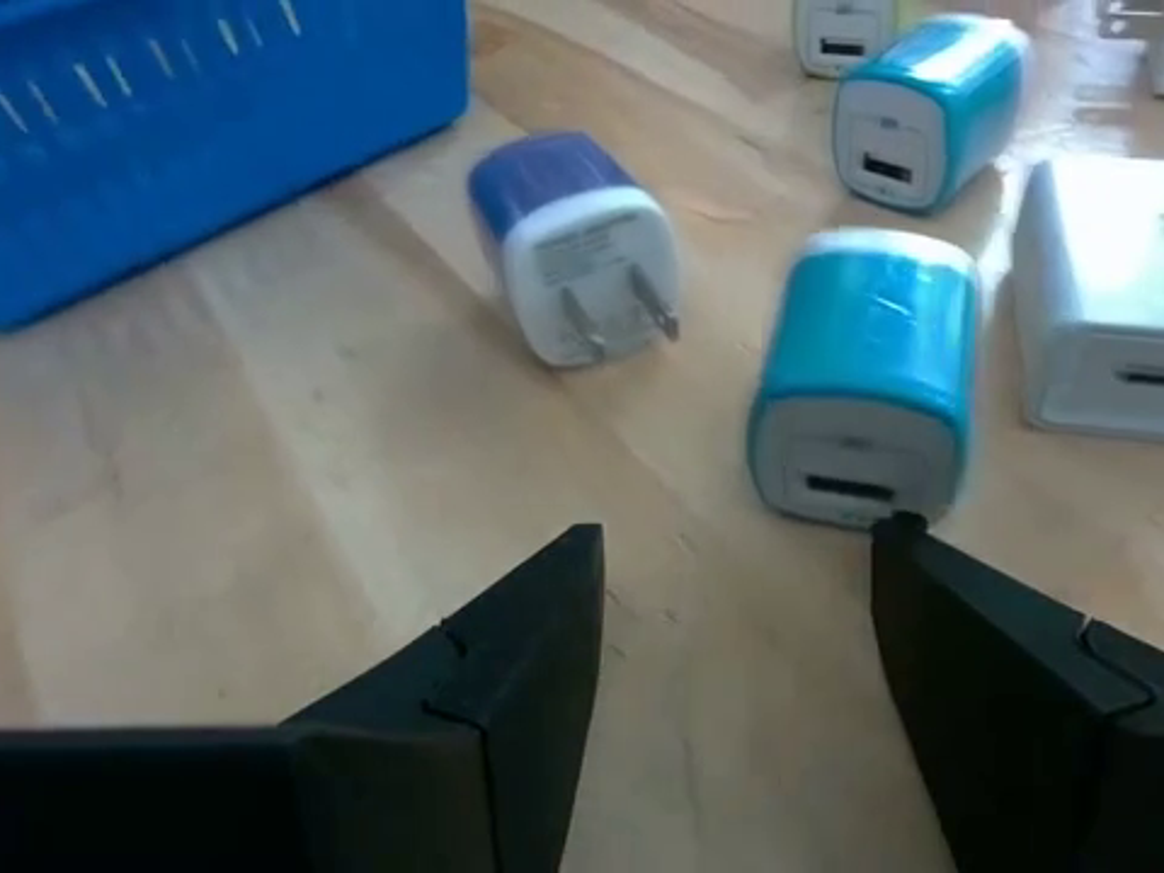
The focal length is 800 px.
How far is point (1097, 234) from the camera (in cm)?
12.4
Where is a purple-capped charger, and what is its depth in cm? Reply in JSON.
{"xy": [573, 248], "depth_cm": 13.0}
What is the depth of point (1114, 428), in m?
0.12
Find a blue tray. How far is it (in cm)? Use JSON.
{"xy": [175, 110], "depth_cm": 16.3}
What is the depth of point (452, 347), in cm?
15.5
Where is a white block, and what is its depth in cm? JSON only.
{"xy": [1160, 297], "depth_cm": 11.4}
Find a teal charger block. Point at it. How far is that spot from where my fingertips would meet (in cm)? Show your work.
Where the fingertips would meet: pixel (756, 567), depth ≈ 10.9 cm
Teal charger block: pixel (864, 379), depth ≈ 9.9 cm
Forward = object depth - fingertip depth = 9.9 - 10.9 = -1.0 cm
Right of the fingertips ≈ 1.3 cm
Down from the fingertips ≈ -2.5 cm
Total distance = √(forward² + right² + down²) = √((-1.0)² + 1.3² + (-2.5)²) = 3.0 cm
